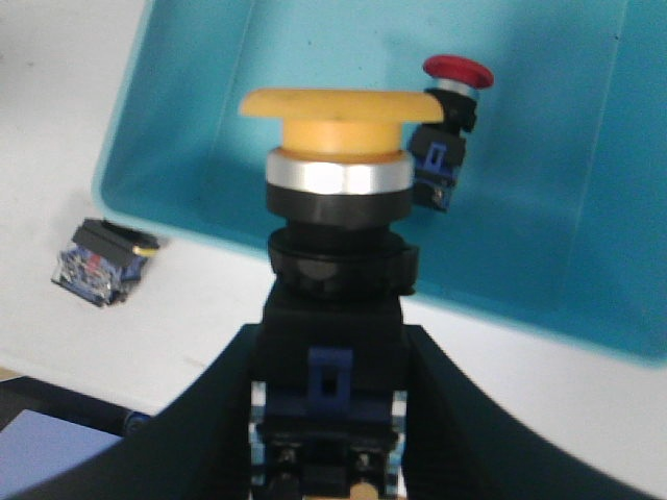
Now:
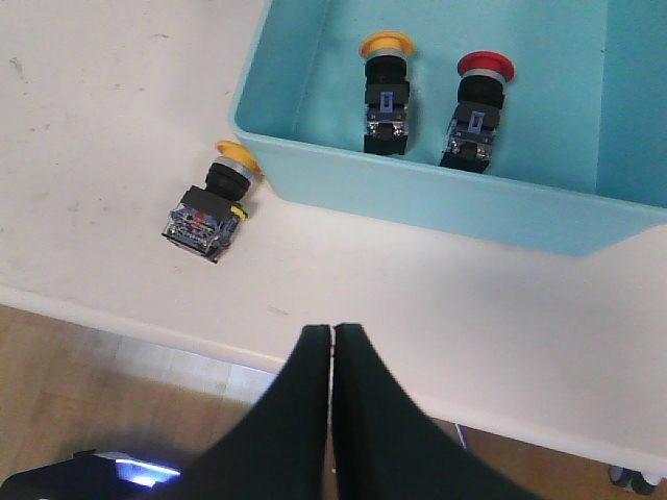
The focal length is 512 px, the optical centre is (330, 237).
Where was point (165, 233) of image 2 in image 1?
[55, 280]
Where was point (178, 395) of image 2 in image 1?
hidden
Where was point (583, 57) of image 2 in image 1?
[591, 45]
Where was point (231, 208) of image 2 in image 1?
[134, 249]
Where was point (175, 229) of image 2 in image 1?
[67, 275]
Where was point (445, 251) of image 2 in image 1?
hidden
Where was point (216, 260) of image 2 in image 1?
[124, 300]
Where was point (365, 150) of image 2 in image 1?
hidden
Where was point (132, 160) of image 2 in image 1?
[21, 168]
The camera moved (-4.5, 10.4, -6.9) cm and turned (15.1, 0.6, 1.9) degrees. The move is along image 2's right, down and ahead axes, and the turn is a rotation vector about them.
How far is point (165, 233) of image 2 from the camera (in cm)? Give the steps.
In image 1: (55, 280)
Lens distortion: small
Corrected for the turn = (55, 280) rotated by (-15.1, -0.6, -1.9) degrees = (35, 433)
Parallax in y = 433 - 233 = 200 px
Pixels from centre = 433 - 237 = 196 px
Depth = (focal length * move down - pixels from centre * move ahead) / parallax = (512 * 10.4 - 196 * (-6.9)) / 200 = (5324.8 - (-1352.4)) / 200 = 6677.2 / 200 = 33.4 cm
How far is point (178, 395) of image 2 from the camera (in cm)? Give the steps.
In image 1: hidden, so can't triangulate
Estimated depth: about 101.0 cm
